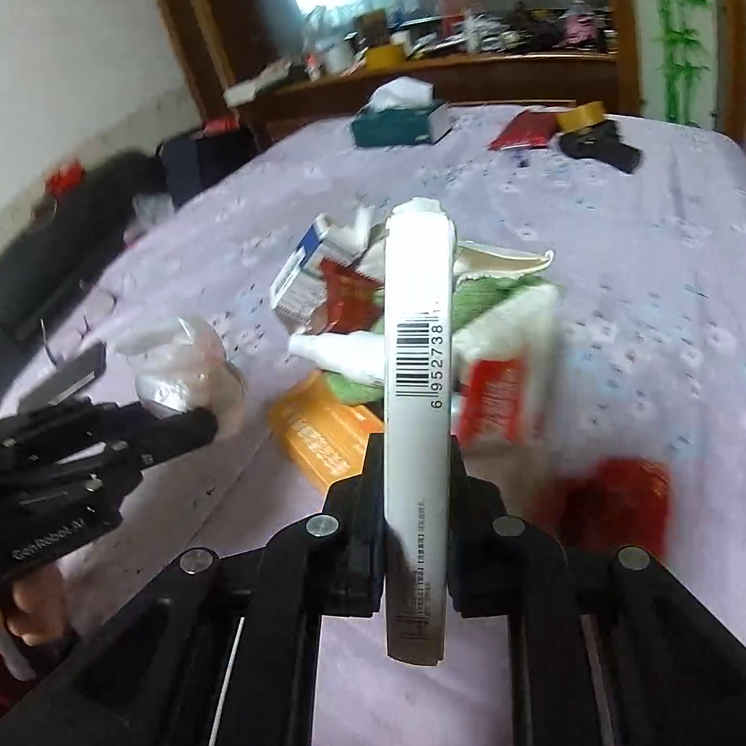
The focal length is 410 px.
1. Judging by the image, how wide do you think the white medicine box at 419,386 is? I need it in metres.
0.013 metres
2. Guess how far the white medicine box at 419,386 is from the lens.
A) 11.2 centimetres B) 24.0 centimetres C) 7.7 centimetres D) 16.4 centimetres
C
